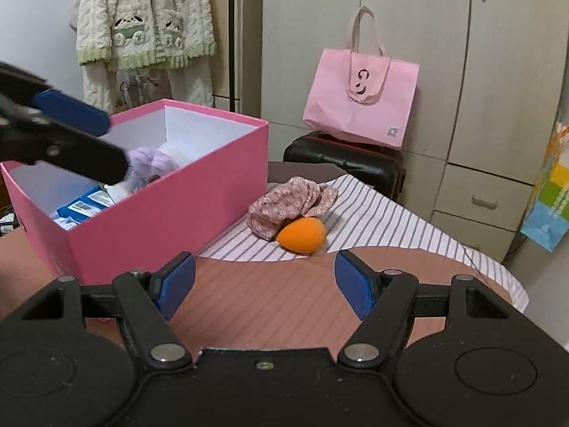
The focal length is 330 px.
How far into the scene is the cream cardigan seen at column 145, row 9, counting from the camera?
1.005 meters
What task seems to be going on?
Probably picking up items and boxing them
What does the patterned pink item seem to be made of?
It seems to be made of soft fabric.
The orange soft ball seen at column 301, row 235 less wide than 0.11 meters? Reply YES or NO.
YES
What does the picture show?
A black gripper with blue pads faces an open pink box, a patterned pink cloth and an orange object on a striped surface, with a pink bag and cabinets behind.
